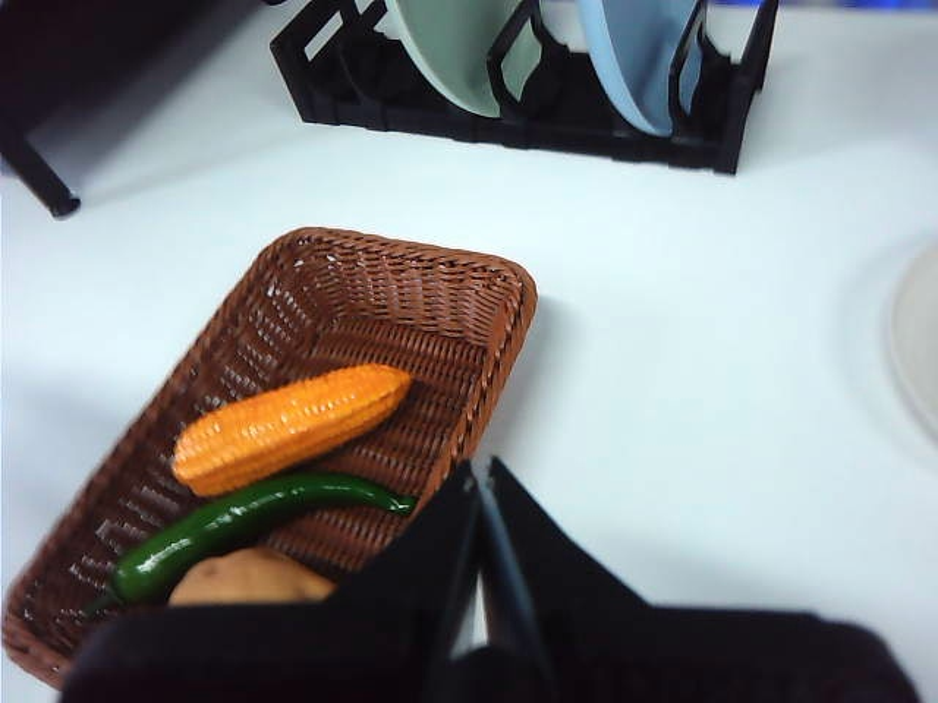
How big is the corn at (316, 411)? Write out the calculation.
Actual size ≈ 13.6 cm
Endpoints: (173, 471), (407, 374)
Size in pixels = sqrt((407 - 173)^2 + (471 - 374)^2) = 253 px
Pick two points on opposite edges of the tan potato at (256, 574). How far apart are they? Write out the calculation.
Actual size ≈ 6.0 cm
Endpoints: (184, 577), (315, 573)
Size in pixels = sqrt((315 - 184)^2 + (577 - 573)^2) = 131 px
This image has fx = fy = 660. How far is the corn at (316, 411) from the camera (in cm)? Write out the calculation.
Depth = focal length * actual size / size in pixels = 660 * 13.6 / 253 = 35.5 cm
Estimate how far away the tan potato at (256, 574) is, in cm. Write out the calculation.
Depth = focal length * actual size / size in pixels = 660 * 6.0 / 131 = 30.2 cm
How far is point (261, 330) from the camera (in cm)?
43.1
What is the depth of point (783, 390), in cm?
40.1
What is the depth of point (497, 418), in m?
0.421
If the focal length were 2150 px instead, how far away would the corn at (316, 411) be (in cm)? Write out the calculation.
Depth = focal length * actual size / size in pixels = 2150 * 13.6 / 253 = 115.6 cm
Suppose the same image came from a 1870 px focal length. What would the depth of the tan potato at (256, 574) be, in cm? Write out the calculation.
Depth = focal length * actual size / size in pixels = 1870 * 6.0 / 131 = 85.6 cm
